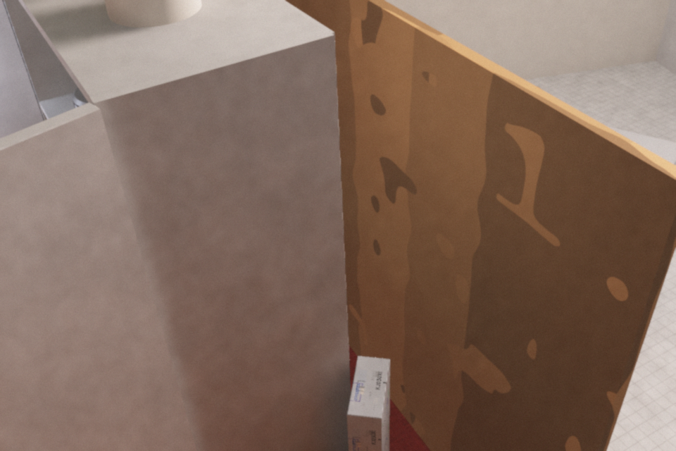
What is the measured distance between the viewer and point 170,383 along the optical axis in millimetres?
672

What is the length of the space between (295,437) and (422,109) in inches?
20.08

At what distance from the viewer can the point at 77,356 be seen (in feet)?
1.885

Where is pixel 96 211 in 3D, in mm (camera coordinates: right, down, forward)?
(-182, -11, 527)

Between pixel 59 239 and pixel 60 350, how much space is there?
0.102m

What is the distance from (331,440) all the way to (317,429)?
0.138 feet

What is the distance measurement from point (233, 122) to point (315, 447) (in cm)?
48.5

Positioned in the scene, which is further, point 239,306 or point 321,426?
point 321,426

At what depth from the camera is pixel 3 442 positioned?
1.830ft

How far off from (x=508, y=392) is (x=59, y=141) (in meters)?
0.844

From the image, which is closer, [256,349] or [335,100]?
[335,100]

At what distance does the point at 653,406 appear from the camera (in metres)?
2.073

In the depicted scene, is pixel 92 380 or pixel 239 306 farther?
pixel 239 306

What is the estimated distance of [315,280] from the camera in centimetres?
71.8

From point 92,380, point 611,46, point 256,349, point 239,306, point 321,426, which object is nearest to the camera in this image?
point 92,380

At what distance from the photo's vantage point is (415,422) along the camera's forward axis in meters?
1.503

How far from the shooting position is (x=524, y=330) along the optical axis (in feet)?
3.311

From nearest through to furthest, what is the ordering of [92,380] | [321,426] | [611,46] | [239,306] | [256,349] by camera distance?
[92,380] → [239,306] → [256,349] → [321,426] → [611,46]

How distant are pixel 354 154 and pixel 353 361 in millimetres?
422

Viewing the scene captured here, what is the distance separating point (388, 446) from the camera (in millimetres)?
921

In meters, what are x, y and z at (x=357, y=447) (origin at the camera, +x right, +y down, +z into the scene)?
(0.022, 0.257, 0.808)

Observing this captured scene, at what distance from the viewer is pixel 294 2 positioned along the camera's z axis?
1.329 m

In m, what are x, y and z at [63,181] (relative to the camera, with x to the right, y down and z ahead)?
(-0.195, -0.031, 0.497)
